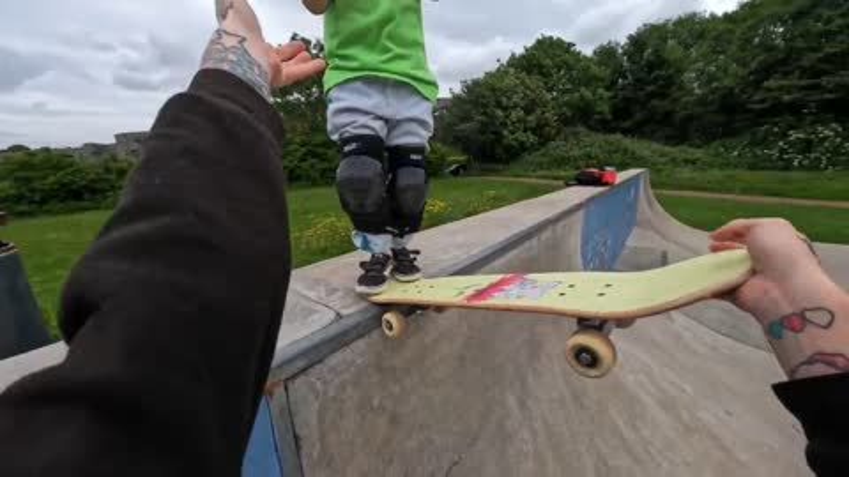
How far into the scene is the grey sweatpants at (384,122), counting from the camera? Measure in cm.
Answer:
137.2
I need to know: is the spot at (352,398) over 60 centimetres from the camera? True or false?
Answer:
true
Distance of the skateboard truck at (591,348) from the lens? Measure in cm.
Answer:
90.6
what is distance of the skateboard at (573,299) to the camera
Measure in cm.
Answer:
98.6
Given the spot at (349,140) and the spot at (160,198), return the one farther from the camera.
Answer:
spot at (349,140)
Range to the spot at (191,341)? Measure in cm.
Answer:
48.9
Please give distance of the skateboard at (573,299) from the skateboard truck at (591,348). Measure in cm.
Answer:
10.8
